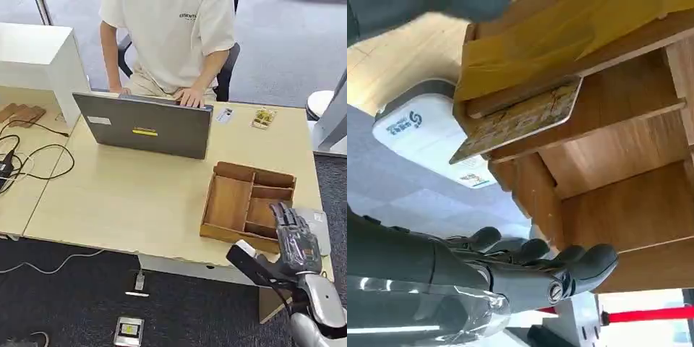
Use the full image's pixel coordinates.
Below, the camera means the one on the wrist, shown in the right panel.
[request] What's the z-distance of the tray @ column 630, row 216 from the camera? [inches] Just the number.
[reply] 8.3
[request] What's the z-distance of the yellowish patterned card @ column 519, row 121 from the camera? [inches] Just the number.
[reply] 4.9
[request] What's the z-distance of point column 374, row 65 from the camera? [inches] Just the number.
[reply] 8.7
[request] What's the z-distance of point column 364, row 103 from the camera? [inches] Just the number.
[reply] 10.0
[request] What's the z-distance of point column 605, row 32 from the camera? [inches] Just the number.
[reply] 5.1
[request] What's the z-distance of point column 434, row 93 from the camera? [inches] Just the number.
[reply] 8.5
